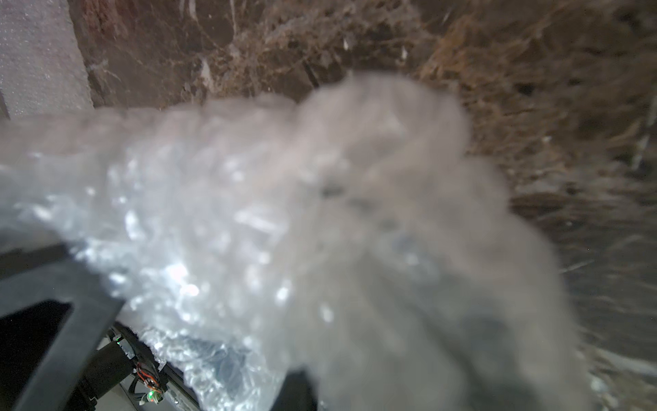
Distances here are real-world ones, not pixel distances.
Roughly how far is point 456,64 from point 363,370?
90mm

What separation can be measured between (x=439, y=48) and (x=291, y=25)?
0.191 feet

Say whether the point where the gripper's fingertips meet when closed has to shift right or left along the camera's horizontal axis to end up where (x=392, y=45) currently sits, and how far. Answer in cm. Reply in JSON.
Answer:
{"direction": "right", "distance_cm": 2.1}

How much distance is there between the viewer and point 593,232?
6.7cm

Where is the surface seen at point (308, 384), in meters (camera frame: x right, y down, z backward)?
(-0.005, 0.048, -0.066)

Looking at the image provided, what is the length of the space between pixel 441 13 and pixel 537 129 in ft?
0.139

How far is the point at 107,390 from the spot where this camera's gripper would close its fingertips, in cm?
51.9

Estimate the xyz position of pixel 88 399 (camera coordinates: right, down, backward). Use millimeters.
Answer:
(-371, 282, -355)

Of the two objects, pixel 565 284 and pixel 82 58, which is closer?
pixel 565 284

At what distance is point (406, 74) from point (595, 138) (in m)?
0.054

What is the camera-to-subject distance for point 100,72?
180mm

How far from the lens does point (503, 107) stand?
0.225 ft

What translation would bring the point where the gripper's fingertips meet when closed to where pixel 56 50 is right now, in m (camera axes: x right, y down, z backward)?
(-0.225, -0.169, -0.095)

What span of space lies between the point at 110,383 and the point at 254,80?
0.539m

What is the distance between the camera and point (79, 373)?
2.59 inches

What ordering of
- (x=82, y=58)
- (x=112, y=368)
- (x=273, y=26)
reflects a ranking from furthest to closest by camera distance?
(x=112, y=368) → (x=82, y=58) → (x=273, y=26)

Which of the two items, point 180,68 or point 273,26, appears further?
point 180,68

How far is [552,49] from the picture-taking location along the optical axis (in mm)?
60

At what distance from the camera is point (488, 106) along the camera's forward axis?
7.0cm

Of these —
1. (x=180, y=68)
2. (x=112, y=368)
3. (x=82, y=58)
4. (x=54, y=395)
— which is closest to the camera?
(x=54, y=395)

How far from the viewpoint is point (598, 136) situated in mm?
61

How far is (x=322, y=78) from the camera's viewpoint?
0.306ft

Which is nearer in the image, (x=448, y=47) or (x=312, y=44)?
(x=448, y=47)

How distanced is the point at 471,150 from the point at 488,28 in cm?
3.2

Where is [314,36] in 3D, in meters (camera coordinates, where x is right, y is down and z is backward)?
(-0.005, -0.061, -0.090)

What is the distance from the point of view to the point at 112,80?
17.5 cm

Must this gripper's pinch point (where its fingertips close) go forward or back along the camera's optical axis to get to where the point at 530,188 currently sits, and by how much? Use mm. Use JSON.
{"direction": "back", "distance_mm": 24}
